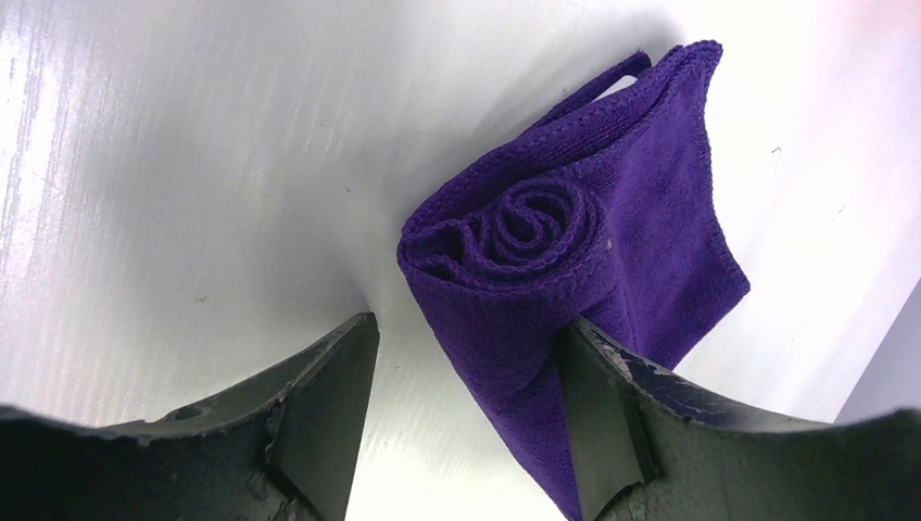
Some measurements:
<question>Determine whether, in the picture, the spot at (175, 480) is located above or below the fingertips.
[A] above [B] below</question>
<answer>B</answer>
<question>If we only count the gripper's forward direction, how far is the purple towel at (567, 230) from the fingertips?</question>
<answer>15 millimeters.</answer>
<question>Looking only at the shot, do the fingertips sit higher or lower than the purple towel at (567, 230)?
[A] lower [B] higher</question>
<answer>A</answer>
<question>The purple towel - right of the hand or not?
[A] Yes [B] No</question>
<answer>A</answer>
